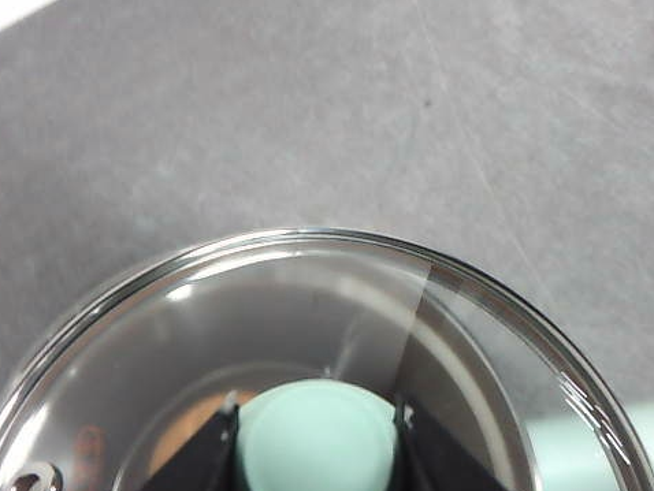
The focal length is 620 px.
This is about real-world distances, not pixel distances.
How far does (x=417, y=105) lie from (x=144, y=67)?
0.663 ft

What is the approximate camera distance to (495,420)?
0.16 metres

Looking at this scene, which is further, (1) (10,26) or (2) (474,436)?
(1) (10,26)

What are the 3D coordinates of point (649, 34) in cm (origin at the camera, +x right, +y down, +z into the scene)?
(25.5, -16.7, 50.6)

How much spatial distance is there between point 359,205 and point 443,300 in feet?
0.75

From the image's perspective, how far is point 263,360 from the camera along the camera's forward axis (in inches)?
7.07

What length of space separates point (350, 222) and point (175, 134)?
13.8 centimetres

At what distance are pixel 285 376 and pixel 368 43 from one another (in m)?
0.37

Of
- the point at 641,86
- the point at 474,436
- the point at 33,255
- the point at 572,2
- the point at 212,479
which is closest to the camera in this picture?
the point at 212,479

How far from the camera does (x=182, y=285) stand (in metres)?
0.17

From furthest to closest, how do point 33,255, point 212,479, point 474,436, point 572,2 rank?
point 572,2 → point 33,255 → point 474,436 → point 212,479

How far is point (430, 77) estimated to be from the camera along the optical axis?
18.46 inches

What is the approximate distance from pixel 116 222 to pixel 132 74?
0.433 feet

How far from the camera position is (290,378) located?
0.18 meters

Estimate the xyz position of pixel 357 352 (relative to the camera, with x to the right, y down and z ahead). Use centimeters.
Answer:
(0.9, 3.1, 18.1)

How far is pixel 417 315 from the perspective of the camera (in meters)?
0.17

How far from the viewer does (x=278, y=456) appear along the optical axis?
105 millimetres

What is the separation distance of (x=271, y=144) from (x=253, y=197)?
0.155ft

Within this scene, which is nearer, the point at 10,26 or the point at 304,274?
the point at 304,274

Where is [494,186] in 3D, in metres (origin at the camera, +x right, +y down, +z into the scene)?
(0.110, -0.039, 0.414)

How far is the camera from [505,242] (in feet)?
1.28

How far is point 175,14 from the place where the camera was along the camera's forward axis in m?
0.50

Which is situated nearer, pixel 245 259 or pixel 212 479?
pixel 212 479
